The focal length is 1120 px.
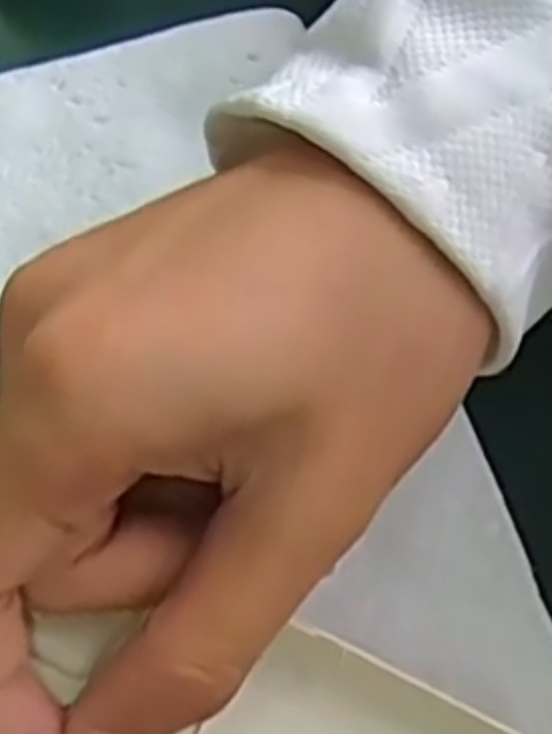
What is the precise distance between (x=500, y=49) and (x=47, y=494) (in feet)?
0.37

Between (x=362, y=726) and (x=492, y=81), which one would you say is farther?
(x=362, y=726)

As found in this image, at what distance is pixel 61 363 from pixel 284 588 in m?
0.05

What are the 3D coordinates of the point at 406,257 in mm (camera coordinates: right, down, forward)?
(23, -19, 194)

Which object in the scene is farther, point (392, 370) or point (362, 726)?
point (362, 726)

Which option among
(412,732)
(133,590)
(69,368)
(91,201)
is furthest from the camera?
(91,201)

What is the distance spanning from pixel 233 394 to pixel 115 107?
0.534ft

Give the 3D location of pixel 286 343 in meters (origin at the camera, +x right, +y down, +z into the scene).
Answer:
(0.002, -0.004, 0.184)

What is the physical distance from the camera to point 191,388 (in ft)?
0.59

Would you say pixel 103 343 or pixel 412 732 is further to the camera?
pixel 412 732

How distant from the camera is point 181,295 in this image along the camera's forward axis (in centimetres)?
18.2

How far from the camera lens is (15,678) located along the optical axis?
20.4 centimetres

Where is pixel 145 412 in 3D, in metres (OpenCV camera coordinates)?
(-0.020, 0.007, 0.177)

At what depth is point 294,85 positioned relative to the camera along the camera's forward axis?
209 mm

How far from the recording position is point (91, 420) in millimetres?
177

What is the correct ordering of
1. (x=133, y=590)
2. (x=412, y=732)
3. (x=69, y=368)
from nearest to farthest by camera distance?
(x=69, y=368) → (x=133, y=590) → (x=412, y=732)

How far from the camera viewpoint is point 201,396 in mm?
179

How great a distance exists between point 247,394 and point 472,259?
47 millimetres

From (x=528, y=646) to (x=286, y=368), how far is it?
4.83 inches

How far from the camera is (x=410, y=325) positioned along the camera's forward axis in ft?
0.64

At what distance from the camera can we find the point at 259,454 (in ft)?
0.64

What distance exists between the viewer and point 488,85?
0.647ft

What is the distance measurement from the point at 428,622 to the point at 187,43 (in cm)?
17.6
